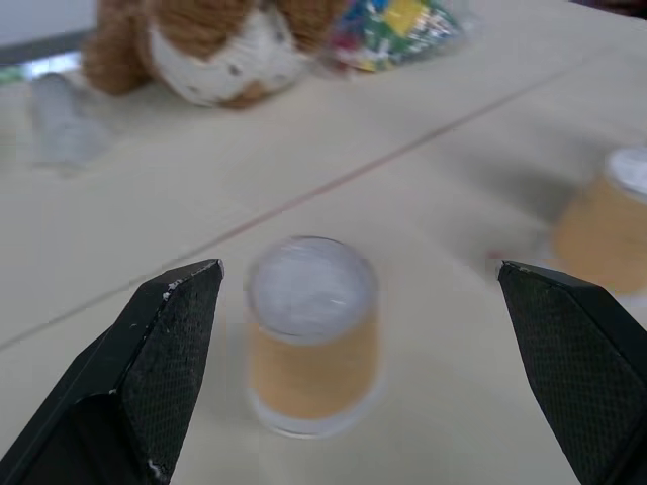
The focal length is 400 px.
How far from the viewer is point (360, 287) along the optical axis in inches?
6.46

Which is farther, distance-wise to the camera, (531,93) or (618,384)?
(531,93)

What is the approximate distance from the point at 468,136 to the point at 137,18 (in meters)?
0.321

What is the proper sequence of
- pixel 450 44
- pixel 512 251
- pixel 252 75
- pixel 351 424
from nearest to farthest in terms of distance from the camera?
1. pixel 351 424
2. pixel 512 251
3. pixel 252 75
4. pixel 450 44

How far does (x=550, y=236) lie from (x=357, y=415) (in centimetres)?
18.8

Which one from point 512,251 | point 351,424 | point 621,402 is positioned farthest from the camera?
point 512,251

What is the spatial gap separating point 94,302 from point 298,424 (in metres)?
0.149

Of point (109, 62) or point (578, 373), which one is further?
point (109, 62)

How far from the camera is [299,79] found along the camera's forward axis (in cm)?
44.3

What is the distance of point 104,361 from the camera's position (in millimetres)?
60

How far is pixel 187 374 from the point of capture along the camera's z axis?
0.077m

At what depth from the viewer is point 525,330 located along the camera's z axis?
0.293 feet

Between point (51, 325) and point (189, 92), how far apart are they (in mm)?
238

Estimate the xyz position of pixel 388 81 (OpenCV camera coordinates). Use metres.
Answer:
(0.072, -0.178, 0.439)

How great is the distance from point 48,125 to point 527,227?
0.416 m

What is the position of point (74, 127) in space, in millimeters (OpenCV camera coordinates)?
(-222, -103, 354)

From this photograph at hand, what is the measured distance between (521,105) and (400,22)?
164mm

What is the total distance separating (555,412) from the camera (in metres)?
0.077

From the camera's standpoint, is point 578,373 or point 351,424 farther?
point 351,424

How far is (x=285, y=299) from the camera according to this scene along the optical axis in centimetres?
15.9

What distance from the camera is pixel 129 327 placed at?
0.065 m

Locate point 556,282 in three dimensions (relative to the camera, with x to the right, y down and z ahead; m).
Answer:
(0.046, 0.008, 0.078)

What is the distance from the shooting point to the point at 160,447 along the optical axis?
66 mm
